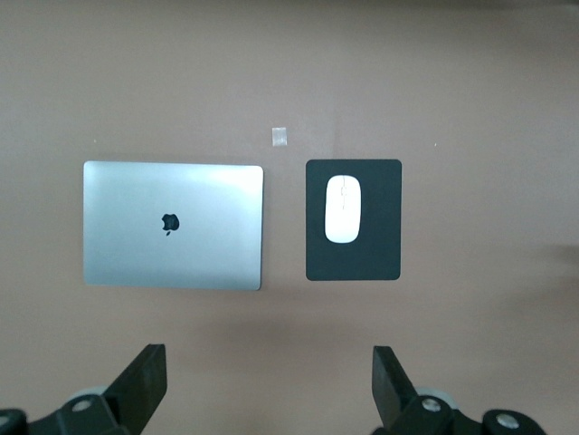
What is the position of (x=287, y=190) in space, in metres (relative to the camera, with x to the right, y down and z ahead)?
(-0.009, -0.052, 0.597)

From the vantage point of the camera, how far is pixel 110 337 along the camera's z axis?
0.610 m

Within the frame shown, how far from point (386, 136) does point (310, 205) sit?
17.3 cm

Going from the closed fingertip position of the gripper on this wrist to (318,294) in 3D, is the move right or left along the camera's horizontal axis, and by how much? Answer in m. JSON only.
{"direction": "right", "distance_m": 0.056}

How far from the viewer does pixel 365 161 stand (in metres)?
0.594

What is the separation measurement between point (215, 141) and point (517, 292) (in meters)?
0.583

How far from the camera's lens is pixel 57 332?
0.609 m

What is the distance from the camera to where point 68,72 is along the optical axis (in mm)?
585

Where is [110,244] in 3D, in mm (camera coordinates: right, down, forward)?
(-308, 39, 591)

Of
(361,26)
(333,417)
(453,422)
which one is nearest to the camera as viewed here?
(453,422)

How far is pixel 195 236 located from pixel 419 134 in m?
0.415

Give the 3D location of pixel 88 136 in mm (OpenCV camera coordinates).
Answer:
(-346, -144, 590)

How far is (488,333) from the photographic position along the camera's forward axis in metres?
0.612

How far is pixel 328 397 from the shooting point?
2.025 feet

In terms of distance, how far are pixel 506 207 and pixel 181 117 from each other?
576 millimetres

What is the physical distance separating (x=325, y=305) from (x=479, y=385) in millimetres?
311

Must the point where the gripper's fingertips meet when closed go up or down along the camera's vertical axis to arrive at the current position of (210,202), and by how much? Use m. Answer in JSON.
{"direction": "up", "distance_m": 0.094}

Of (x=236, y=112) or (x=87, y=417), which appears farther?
(x=236, y=112)

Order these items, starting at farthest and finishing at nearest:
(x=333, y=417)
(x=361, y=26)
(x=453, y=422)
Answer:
(x=333, y=417) > (x=361, y=26) > (x=453, y=422)

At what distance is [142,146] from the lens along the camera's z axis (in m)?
0.592

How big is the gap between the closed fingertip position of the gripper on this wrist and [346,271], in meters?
0.453

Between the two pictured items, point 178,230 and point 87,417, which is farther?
point 178,230

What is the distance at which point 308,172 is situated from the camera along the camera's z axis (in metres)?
0.595

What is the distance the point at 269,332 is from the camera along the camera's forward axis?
2.002 ft

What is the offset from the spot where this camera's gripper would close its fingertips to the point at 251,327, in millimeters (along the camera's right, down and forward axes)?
(-60, 122, 445)

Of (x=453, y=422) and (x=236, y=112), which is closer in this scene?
(x=453, y=422)

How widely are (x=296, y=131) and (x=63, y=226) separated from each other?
43.1cm
